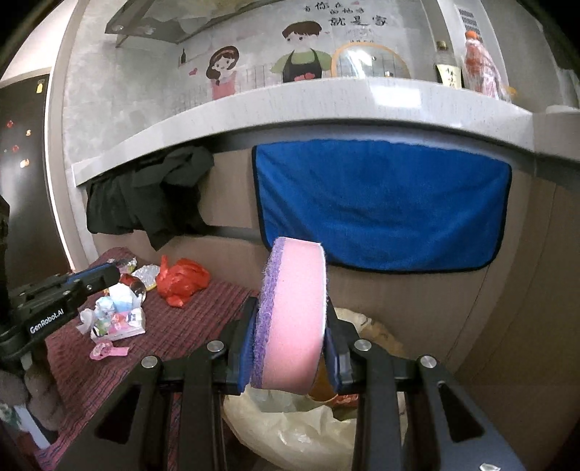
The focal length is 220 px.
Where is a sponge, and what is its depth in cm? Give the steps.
Location: (294, 319)
Edge pixels: (258, 309), (325, 326)
Span in the image = sqrt((325 - 258)**2 + (326 - 309)**2) = 69 px
True span ~ 3.0 cm
Depth = focal length * true span / span in the image = 220 * 3.0 / 69 = 9.6 cm
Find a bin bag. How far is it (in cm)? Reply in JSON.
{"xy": [290, 431], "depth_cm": 14.6}
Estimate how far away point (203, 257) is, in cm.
43.8
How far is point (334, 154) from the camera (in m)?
0.26
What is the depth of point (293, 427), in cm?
14.8
